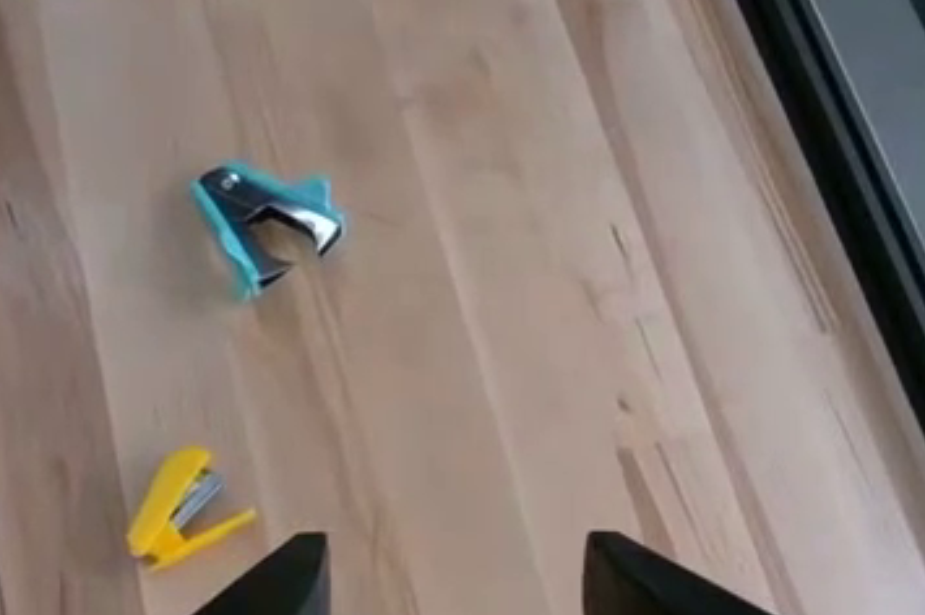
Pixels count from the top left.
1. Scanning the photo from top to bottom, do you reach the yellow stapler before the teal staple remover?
no
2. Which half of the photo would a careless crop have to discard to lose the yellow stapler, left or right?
left
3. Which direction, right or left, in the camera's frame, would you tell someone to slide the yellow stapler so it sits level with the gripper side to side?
right
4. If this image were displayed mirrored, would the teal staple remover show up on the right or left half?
right
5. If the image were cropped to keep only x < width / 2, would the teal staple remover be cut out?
no
